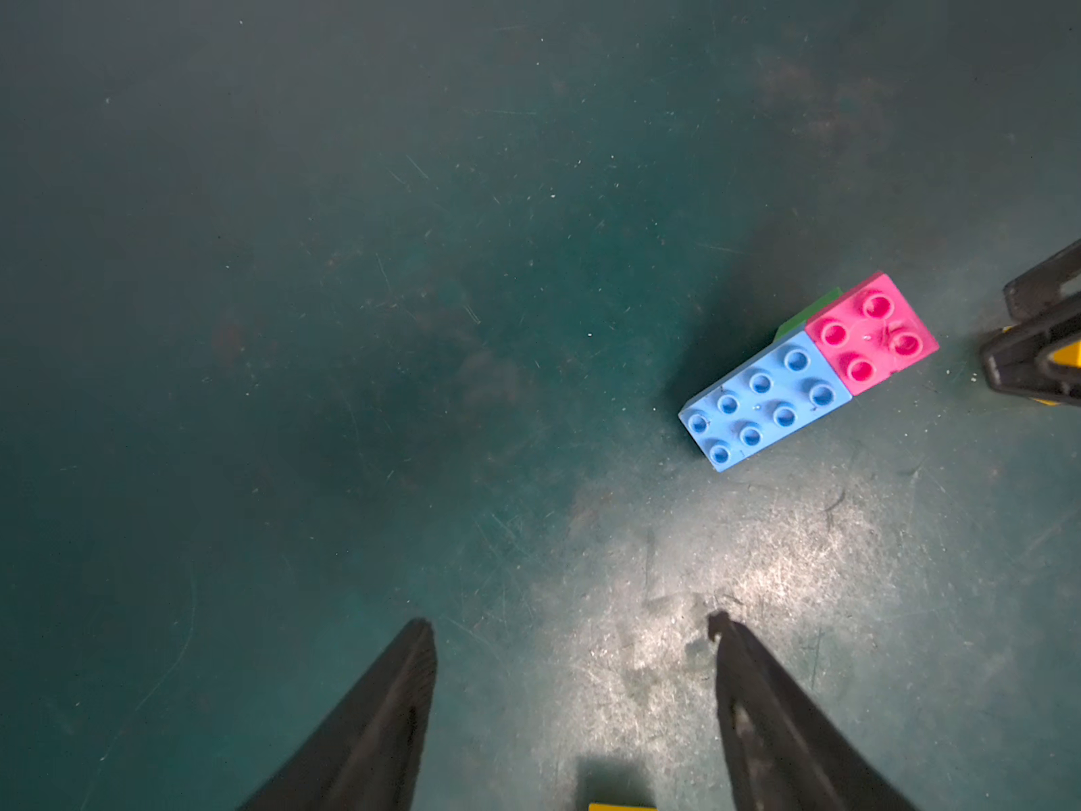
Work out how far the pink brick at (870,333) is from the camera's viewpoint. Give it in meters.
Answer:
Looking through the camera, the pink brick at (870,333) is about 0.160 meters away.
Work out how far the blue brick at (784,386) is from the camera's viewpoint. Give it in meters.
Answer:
Looking through the camera, the blue brick at (784,386) is about 0.172 meters away.
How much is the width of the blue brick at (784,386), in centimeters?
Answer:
From the image, the width of the blue brick at (784,386) is estimated at 3.3 centimeters.
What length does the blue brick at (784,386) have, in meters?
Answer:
The physical length of the blue brick at (784,386) comes to roughly 0.058 meters.
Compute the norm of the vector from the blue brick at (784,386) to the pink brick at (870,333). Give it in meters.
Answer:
Between the blue brick at (784,386) and the pink brick at (870,333), the distance is 0.033 meters.
